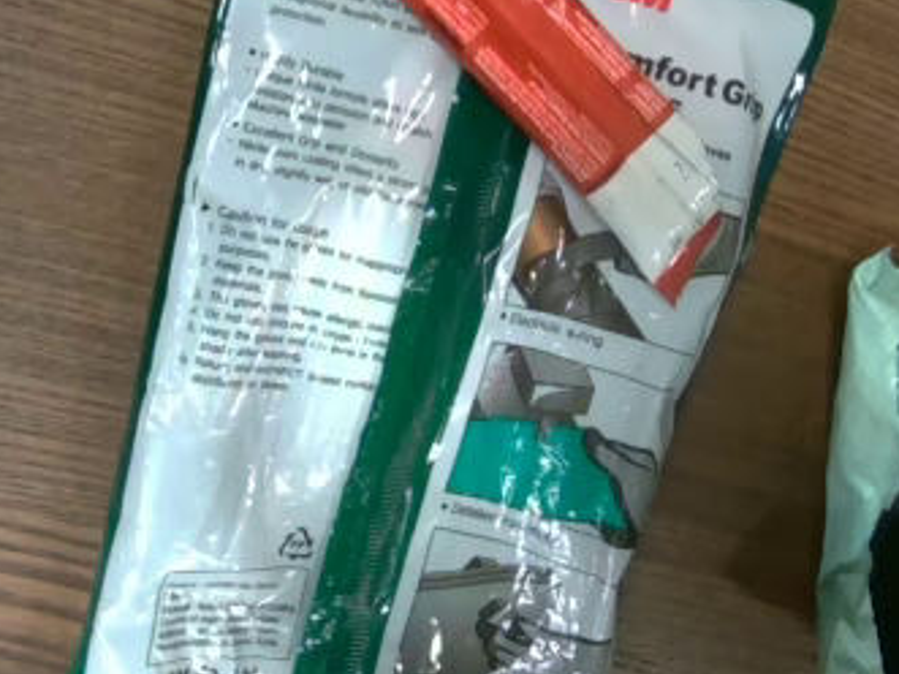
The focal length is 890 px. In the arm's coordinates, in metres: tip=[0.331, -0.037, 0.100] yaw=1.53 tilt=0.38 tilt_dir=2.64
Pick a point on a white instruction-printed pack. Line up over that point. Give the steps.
White instruction-printed pack: at (422, 357)
Spot straight below the gripper: (331, 338)
Gap right in the image ≈ 0.020 m
Gap up in the image ≈ -0.005 m
Image right, in the arm's axes = (cos(yaw), sin(yaw)) = (cos(1.53), sin(1.53)) = (0.041, 0.999)
Image up, in the arm's axes = (-sin(yaw), cos(yaw)) = (-0.999, 0.041)
Move = gap right × image right + gap up × image up = 0.020 × (0.041, 0.999) + (-0.005) × (-0.999, 0.041) = (0.006, 0.020) m
New position = tip + move = (0.331, -0.037) + (0.006, 0.020) = (0.337, -0.017) m
Distance to move = √(0.006² + 0.020²) = 0.021 m
Already lined up (within 0.02 m)? 0.021 ≥ 0.02, so no
